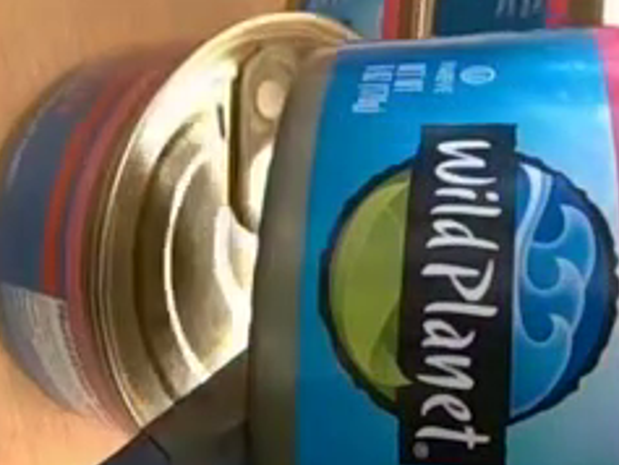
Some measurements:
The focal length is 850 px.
Seen from the camera, the spot at pixel (460, 265) lies at a depth of 72 millimetres.
Between the spot at pixel (460, 265) and the spot at pixel (429, 223), the distance is 5 millimetres.
Along the camera's viewing axis, the spot at pixel (450, 181) is 75 millimetres out.
The range from the camera to the spot at pixel (74, 181) is 142 millimetres.
The vector from the spot at pixel (343, 160) to the spot at pixel (450, 181) has a length of 11 millimetres.
